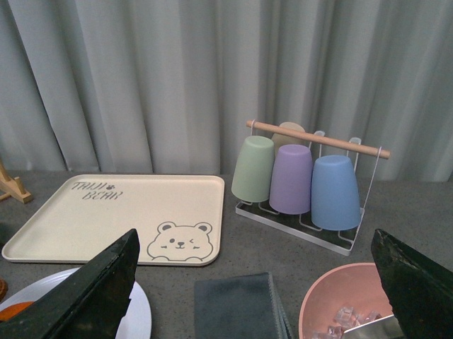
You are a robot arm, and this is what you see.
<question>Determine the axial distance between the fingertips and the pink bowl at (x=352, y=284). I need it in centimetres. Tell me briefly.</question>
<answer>About 15.1 centimetres along the axis.</answer>
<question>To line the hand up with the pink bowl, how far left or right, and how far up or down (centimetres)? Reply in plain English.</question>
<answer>14.5 centimetres to the right and 21.8 centimetres down to line up with the pink bowl.</answer>
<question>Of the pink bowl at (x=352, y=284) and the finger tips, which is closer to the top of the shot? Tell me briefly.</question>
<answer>The finger tips are closer to the top edge than the pink bowl at (x=352, y=284).</answer>
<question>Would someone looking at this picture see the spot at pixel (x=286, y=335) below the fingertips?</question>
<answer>Yes.</answer>
